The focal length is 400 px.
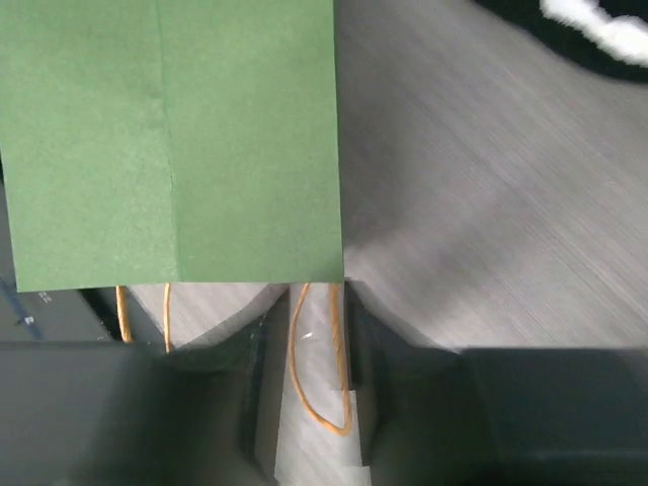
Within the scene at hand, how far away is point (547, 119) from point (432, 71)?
8.9 cm

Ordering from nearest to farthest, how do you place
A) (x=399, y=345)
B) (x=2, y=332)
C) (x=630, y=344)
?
(x=399, y=345)
(x=630, y=344)
(x=2, y=332)

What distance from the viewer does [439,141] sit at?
29.5cm

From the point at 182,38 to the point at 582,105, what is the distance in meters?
0.276

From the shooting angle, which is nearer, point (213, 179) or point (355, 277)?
point (213, 179)

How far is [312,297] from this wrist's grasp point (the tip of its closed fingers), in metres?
0.163

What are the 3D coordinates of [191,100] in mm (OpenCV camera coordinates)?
(-40, -43, 119)

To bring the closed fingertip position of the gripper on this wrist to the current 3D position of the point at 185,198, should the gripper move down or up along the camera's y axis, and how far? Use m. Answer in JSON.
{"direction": "up", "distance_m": 0.031}

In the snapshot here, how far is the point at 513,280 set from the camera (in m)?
0.281

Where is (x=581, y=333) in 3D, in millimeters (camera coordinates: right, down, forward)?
(177, 63, 272)

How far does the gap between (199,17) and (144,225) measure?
0.065 metres

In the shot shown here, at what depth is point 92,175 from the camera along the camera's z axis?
0.408ft

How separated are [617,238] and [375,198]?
0.553 feet

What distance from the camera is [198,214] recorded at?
12.1cm

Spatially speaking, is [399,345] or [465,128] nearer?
[399,345]

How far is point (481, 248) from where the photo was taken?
0.286 metres

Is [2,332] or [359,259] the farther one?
[2,332]

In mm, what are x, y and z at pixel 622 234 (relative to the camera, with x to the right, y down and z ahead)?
(203, -6, 269)

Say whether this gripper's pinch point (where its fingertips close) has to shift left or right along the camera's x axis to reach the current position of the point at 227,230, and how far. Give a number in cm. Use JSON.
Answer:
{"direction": "left", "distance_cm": 2.7}

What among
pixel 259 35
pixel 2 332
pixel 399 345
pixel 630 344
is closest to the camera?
pixel 399 345

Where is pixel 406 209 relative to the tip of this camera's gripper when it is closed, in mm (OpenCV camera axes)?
(64, -43, 149)

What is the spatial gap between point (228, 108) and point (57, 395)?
3.95 inches

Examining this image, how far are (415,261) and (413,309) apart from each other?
35mm

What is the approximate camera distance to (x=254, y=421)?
0.246 ft

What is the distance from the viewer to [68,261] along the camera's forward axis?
0.417 ft

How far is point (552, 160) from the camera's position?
27.9 centimetres

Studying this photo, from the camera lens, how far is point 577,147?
27.6 centimetres
